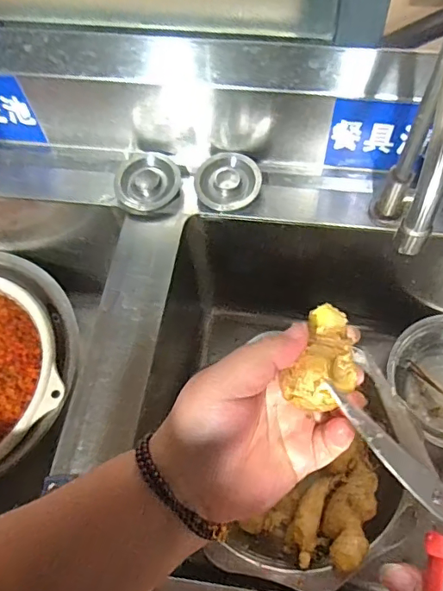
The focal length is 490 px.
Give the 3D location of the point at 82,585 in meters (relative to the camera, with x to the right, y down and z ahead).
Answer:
(-0.072, 0.150, 0.242)

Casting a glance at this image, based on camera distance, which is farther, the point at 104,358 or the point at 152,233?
the point at 152,233

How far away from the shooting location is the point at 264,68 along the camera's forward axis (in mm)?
555

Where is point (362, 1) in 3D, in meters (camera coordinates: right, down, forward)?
(0.148, -0.304, 0.537)

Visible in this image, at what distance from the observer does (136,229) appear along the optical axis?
0.618 metres

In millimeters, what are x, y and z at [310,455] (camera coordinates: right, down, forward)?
(49, 88, 259)

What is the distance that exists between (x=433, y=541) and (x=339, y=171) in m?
0.504

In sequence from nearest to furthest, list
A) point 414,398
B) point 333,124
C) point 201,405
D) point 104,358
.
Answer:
point 201,405 < point 104,358 < point 333,124 < point 414,398

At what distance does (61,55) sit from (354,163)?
1.196 feet

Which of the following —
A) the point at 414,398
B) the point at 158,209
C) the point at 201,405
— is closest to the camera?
the point at 201,405

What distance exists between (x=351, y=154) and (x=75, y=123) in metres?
0.354

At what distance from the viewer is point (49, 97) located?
0.632 metres

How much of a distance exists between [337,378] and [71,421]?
0.349 metres

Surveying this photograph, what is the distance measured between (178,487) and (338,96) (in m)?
0.464

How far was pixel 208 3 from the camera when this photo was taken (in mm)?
613

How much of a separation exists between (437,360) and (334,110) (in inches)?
15.98

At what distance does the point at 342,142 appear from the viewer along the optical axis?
59.9 cm

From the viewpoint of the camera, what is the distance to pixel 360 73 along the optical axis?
1.786ft

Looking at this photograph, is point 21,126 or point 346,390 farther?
point 21,126

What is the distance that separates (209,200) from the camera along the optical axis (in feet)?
2.063

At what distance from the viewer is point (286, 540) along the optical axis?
61.8 centimetres

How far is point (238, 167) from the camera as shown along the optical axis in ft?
2.054

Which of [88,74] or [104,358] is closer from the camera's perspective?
[104,358]
